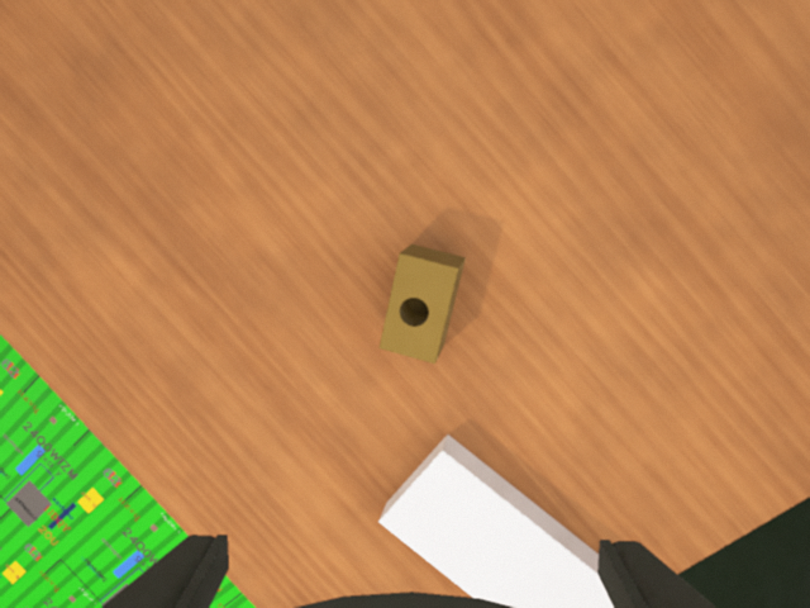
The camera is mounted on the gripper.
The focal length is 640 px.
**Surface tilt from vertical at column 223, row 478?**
Approximately 90 degrees.

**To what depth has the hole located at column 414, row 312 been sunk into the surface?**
Approximately 3.1 cm.

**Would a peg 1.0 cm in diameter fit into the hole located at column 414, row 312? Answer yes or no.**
Yes.

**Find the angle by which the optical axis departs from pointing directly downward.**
Approximately 18 degrees.

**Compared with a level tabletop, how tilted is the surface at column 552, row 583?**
Approximately 0 degrees.

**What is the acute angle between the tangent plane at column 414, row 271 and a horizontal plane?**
Approximately 0 degrees.

